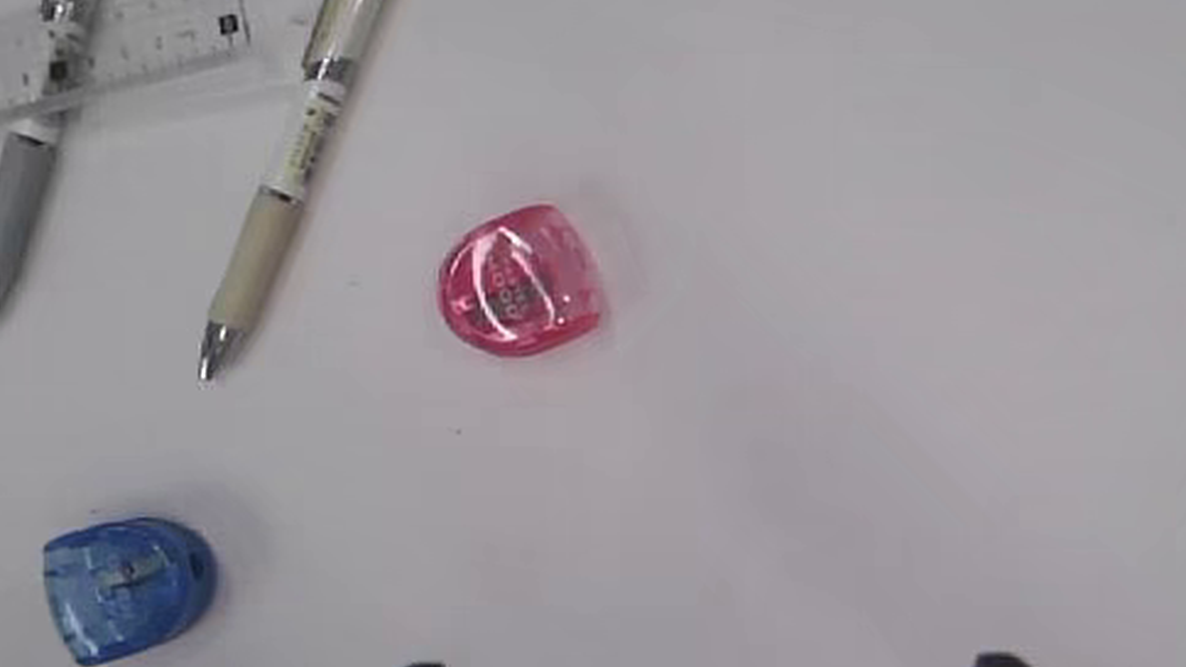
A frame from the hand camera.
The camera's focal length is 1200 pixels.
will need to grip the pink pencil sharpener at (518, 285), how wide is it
roughly 4.3 cm
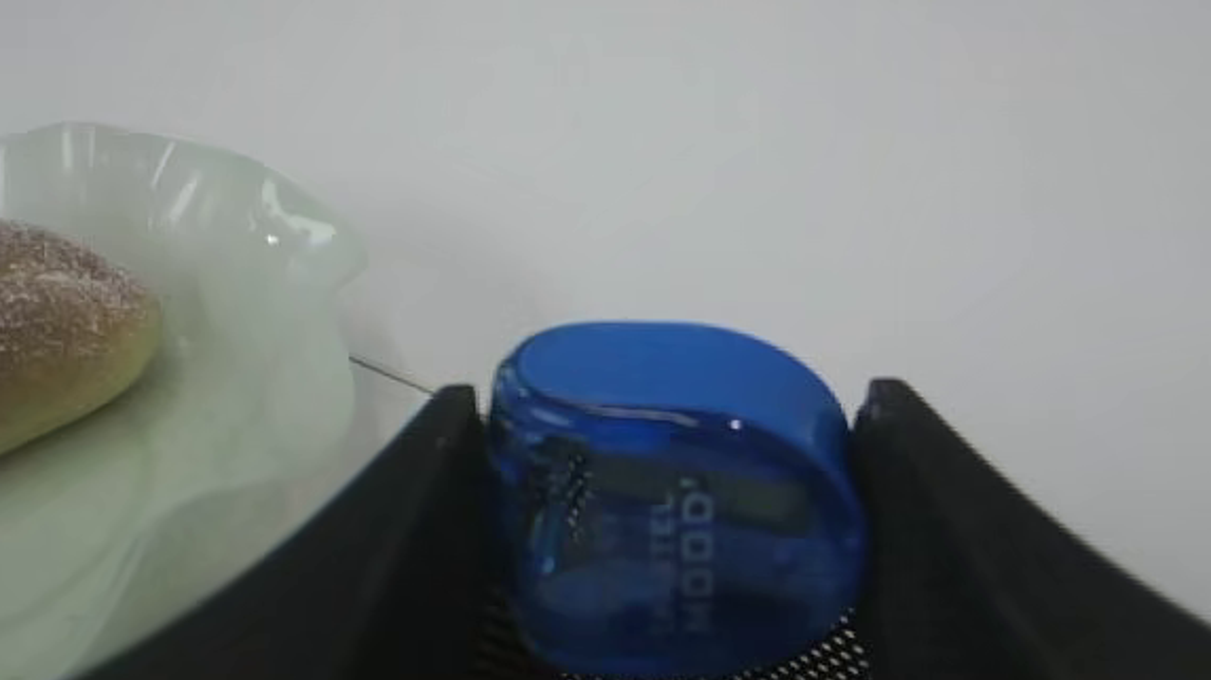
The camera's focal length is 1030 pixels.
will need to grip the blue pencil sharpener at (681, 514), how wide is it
roughly 3.7 cm
